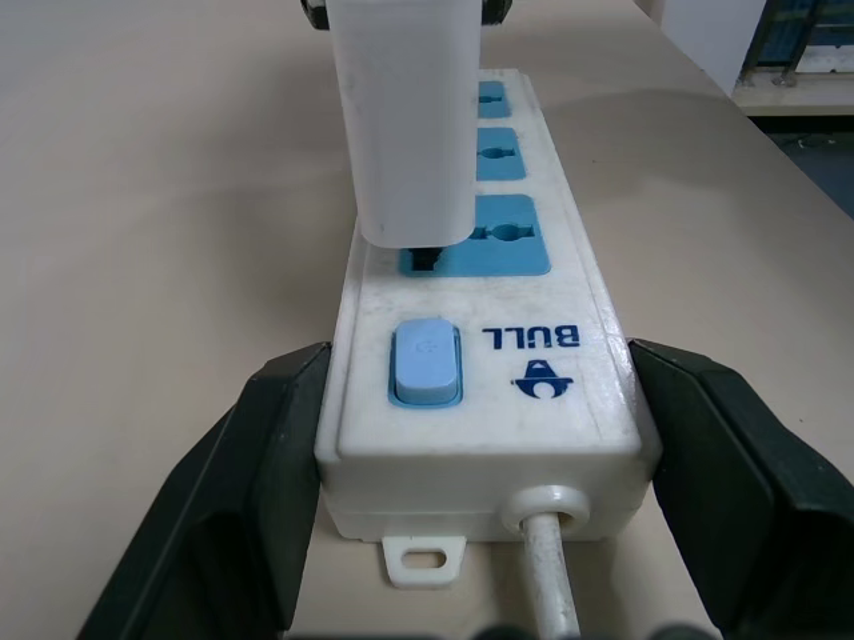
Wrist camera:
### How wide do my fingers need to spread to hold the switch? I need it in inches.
Something like 0.5 inches.

